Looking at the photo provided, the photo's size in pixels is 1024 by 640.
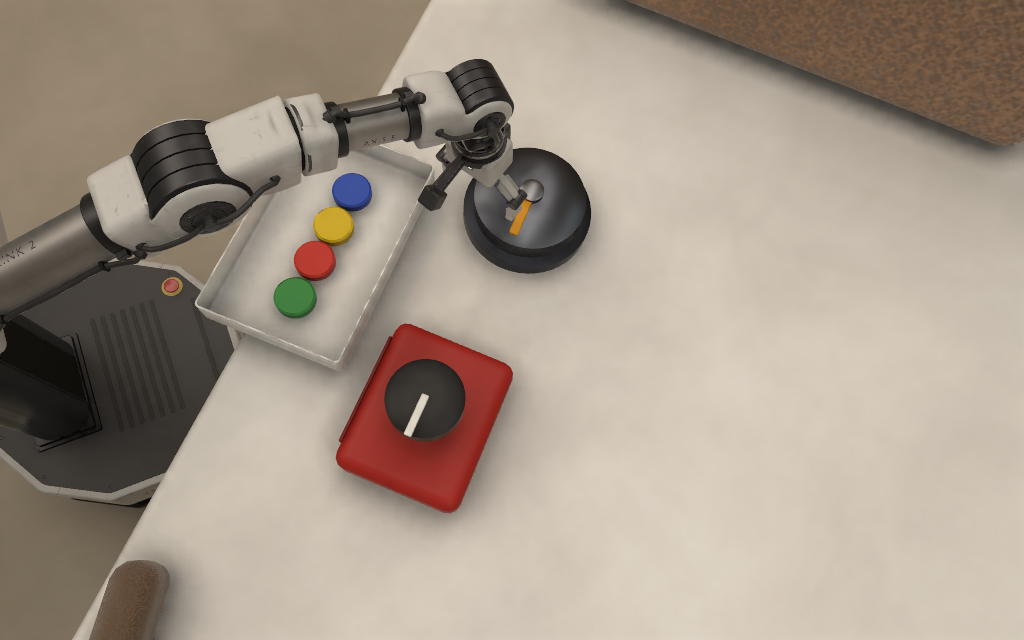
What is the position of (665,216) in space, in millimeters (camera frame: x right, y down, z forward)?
(248, -167, 1187)

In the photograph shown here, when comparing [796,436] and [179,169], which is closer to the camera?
[179,169]

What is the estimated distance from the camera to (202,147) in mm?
702

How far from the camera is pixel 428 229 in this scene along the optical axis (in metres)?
1.143

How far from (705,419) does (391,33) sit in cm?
173.8

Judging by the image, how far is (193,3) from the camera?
227.6cm

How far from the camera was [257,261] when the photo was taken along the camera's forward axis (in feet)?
3.605

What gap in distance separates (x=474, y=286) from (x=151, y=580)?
1.886 feet

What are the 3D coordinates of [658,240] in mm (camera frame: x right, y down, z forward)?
(233, -127, 1173)

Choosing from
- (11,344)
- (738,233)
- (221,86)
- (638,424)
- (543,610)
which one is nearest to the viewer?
(543,610)

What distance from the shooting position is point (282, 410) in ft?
3.397

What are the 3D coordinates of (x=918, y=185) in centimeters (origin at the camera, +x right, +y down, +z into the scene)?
(69.0, -22.8, 124.9)

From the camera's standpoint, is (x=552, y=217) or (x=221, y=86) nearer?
(x=552, y=217)

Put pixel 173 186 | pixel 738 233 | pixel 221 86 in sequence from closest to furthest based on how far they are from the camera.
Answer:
pixel 173 186, pixel 738 233, pixel 221 86

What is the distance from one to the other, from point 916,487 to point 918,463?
0.119 ft

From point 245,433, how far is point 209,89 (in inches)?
60.30

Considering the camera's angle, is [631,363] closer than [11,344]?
Yes

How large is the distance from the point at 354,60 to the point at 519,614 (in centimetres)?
181.9

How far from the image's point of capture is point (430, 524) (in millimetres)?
1004

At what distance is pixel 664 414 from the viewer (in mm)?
1083

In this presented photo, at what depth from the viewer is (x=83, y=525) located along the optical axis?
177.7 cm

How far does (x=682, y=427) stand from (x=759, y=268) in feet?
0.968

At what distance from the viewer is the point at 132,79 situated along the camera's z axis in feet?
7.131
